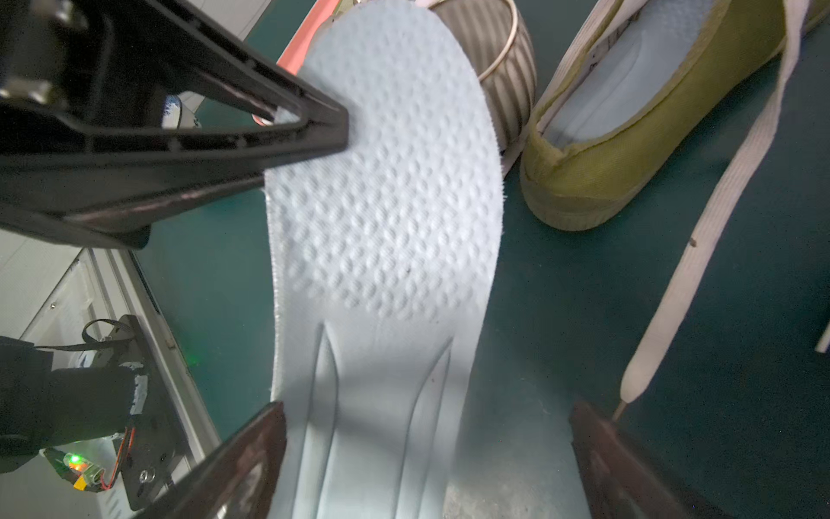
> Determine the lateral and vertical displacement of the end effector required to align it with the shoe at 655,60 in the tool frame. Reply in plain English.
The in-plane displacement from the gripper axis to the shoe at 655,60 amounts to 14.5 cm to the right and 10.8 cm up.
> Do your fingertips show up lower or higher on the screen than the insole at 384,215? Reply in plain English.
In the photo, the fingertips appear lower than the insole at 384,215.
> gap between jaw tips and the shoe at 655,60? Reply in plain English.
The gap from the gripper tips to the shoe at 655,60 is around 23.5 cm.
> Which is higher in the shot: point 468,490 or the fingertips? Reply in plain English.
In the shot, the fingertips appear higher than point 468,490.
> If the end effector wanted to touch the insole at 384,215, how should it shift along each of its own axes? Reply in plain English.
The displacement from the fingertips to the insole at 384,215 in the end-effector frame is 1.3 cm to the left, 5.5 cm up and 3.3 cm forward.
